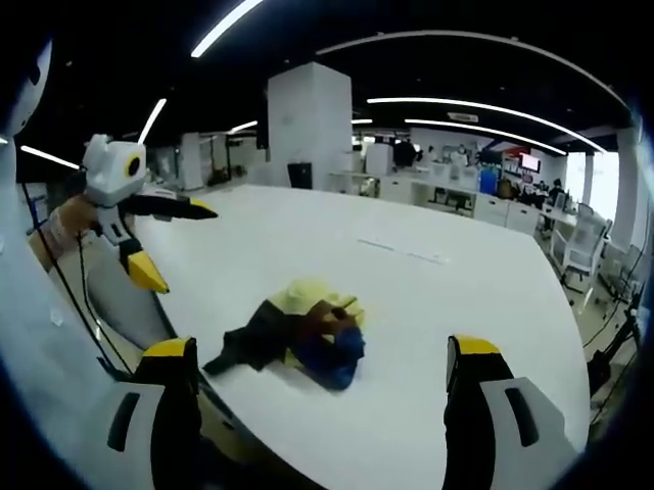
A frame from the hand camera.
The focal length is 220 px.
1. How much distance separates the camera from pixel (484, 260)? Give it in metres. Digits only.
0.53
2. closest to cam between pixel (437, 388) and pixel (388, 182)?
pixel (437, 388)
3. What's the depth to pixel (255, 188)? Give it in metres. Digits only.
1.78
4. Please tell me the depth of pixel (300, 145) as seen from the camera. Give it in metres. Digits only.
3.00
